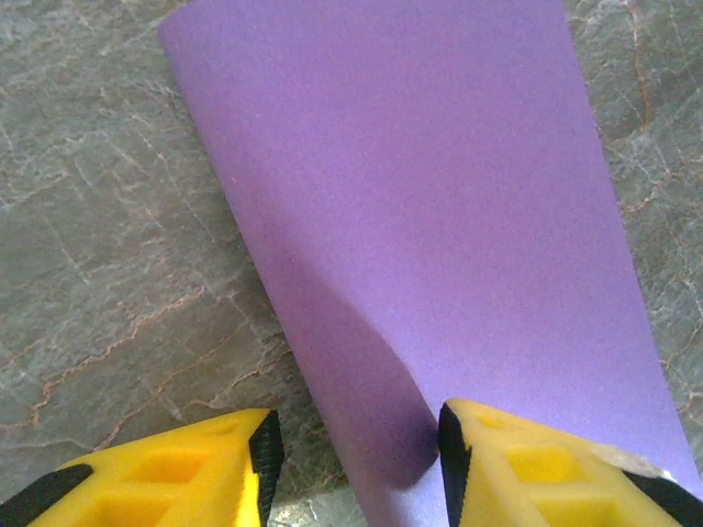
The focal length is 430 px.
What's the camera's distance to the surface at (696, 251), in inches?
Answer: Depth: 4.7in.
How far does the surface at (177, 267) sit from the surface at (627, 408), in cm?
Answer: 11.9cm
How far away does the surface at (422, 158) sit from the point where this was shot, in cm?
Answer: It's about 9.8cm away.
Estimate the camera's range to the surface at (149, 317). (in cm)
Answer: The depth is 8.8cm.
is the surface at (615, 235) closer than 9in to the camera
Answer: yes
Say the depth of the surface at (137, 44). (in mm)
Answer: Somewhere near 86mm.
